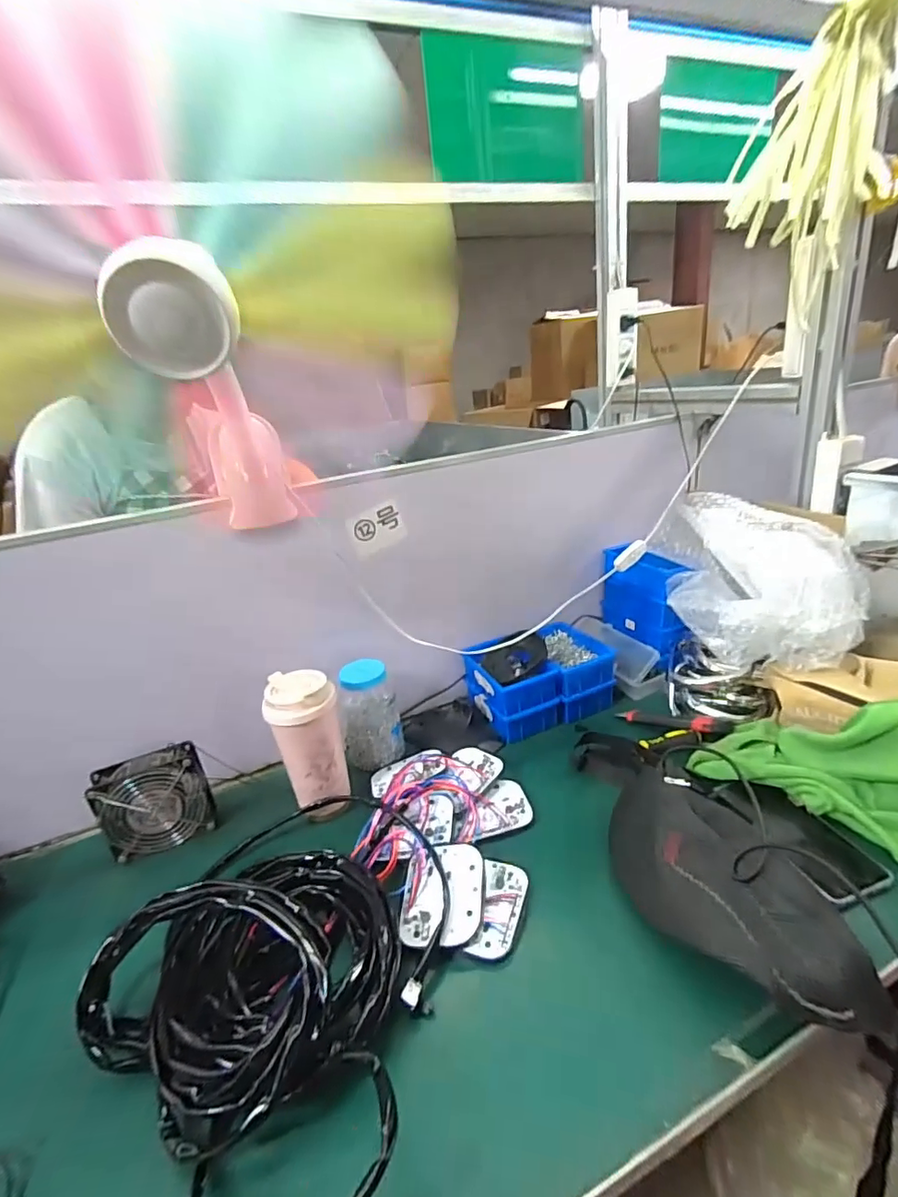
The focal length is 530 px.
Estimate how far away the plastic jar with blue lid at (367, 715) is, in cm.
77.5
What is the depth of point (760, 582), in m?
0.66
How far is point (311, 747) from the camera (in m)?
0.65
